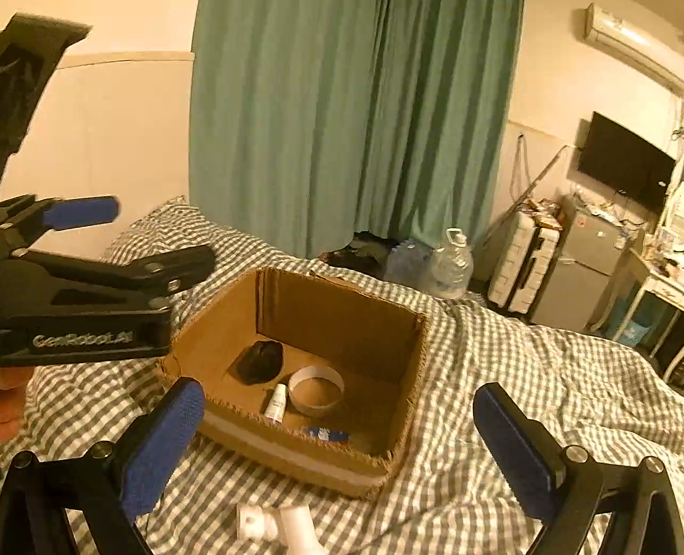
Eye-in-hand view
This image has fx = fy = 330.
Identify the one closer to the camera: the spot at pixel [462, 274] or the white tube at [277, 402]. Reply in plain English.
I'd say the white tube at [277, 402].

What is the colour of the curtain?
Green

Okay, the spot at pixel [199, 441] versus the spot at pixel [588, 378]: which one's closer to the camera? Reply in plain English.
I'd say the spot at pixel [199, 441].

Between the spot at pixel [449, 423] and the open cardboard box at [288, 455], which is nearer the lens? Reply in plain English.
The open cardboard box at [288, 455] is closer to the camera.

depth of the tape roll at [317, 389]
(in cm) Reply in plain English.
The depth is 48.7 cm.

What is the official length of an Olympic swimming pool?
50 metres

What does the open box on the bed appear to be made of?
The box appears to be made of brown corrugated cardboard.

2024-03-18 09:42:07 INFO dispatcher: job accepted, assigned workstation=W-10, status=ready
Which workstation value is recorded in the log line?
The recorded workstation value is W-10.

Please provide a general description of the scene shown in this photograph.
An open box containing a few small items rests on a bed with checkered bedding, with gripper parts visible at the left and along the lower edge. Behind the bed are a curtain, a large clear plastic bottle, a suitcase and a small refrigerator. A television and an air conditioner are mounted on the wall at the right.

